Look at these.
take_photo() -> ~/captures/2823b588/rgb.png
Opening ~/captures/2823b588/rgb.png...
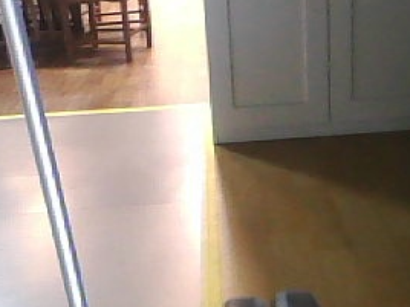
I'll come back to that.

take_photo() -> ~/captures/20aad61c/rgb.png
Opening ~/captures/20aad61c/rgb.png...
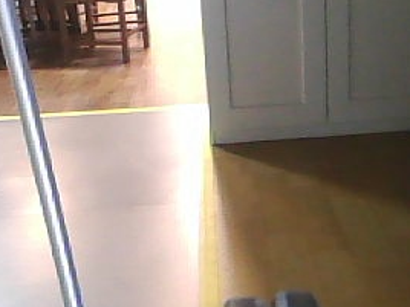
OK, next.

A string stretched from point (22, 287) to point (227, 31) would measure 127 centimeters.
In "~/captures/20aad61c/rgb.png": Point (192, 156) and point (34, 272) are 94 centimeters apart.
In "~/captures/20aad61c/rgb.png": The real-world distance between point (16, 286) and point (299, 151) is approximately 121 centimeters.
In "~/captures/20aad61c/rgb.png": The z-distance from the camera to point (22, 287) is 212 centimeters.
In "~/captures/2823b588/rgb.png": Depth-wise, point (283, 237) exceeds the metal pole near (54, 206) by 124 centimeters.
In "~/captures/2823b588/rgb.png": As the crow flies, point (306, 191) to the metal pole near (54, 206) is 163 centimeters.
